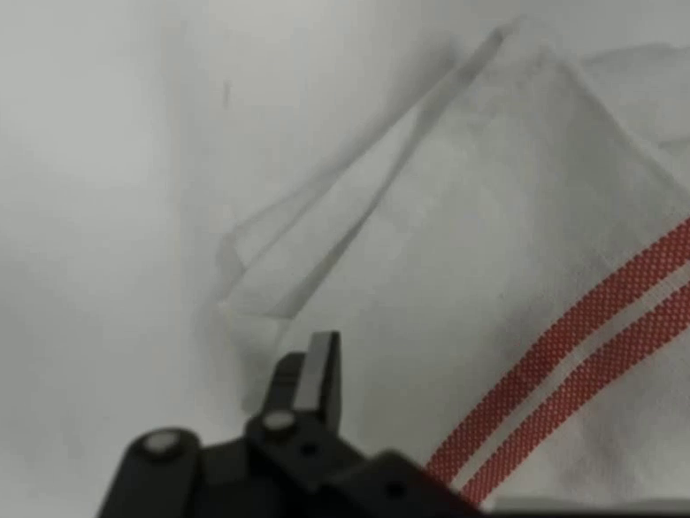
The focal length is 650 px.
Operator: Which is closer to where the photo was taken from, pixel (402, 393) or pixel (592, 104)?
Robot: Pixel (592, 104).
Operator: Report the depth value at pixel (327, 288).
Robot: 21.1 cm.
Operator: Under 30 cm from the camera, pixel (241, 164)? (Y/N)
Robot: Y.
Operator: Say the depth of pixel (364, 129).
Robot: 20.5 cm.
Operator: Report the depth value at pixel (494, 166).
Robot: 19.4 cm.
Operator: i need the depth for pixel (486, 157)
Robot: 19.4 cm.
